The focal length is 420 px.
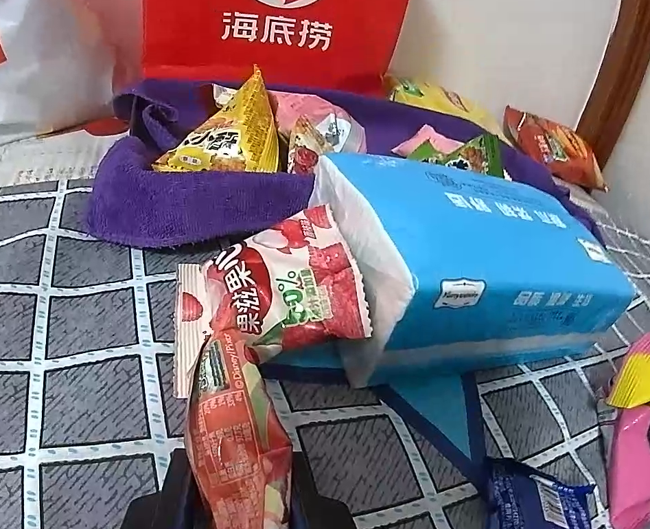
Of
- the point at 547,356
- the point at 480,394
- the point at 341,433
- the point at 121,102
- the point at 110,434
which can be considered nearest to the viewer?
the point at 110,434

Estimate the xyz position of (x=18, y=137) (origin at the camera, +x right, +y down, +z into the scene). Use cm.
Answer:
(-24.5, -12.4, 27.7)

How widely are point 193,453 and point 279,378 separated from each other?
0.171 ft

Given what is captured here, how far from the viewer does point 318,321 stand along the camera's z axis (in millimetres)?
136

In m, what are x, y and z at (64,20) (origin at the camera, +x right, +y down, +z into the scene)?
(-0.181, -0.206, 0.244)

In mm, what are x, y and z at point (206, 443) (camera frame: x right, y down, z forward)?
(-29, 44, 95)

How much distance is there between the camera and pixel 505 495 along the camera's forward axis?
0.12 meters

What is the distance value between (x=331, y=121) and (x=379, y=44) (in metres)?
0.21

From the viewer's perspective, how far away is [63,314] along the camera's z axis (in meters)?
0.14

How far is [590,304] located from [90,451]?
0.681 feet

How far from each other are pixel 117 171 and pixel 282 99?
4.50 inches

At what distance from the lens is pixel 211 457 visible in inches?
3.64

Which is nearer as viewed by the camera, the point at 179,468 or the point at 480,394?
the point at 179,468

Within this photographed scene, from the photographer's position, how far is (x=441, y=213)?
151 millimetres

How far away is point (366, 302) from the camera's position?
137mm

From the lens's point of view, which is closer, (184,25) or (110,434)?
(110,434)

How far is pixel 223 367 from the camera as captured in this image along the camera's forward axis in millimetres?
107

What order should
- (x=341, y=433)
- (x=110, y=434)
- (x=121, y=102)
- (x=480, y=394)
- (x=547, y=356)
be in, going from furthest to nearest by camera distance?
(x=121, y=102), (x=547, y=356), (x=480, y=394), (x=341, y=433), (x=110, y=434)

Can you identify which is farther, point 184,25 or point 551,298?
point 184,25

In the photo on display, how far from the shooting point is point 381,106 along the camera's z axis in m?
0.40

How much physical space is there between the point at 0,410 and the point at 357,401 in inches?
5.00

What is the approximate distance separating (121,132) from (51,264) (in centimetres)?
18.4

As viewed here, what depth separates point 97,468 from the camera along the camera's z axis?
10.0 cm
